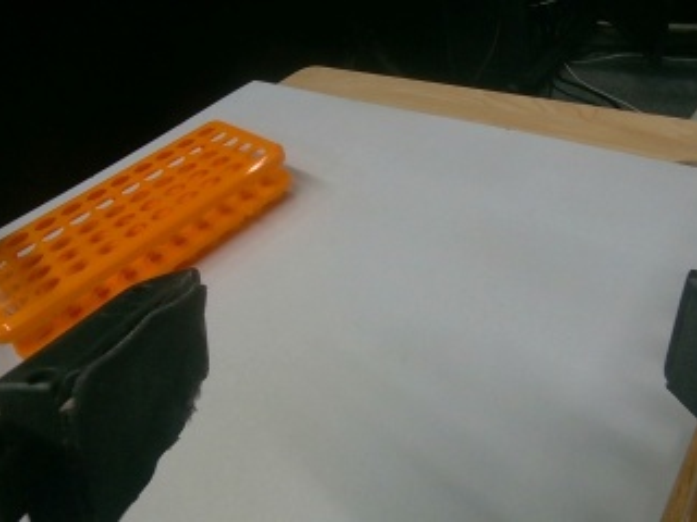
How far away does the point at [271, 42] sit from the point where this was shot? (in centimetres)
It's roughly 140.7cm from the lens.

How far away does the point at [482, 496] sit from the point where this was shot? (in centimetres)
It's roughly 20.9cm from the lens.

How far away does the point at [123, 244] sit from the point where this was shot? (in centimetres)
It's roughly 35.3cm from the lens.

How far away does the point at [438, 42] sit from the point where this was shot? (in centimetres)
It's roughly 150.8cm from the lens.

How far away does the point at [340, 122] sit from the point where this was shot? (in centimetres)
It's roughly 51.1cm from the lens.

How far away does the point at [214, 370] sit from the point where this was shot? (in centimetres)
It's roughly 30.7cm from the lens.

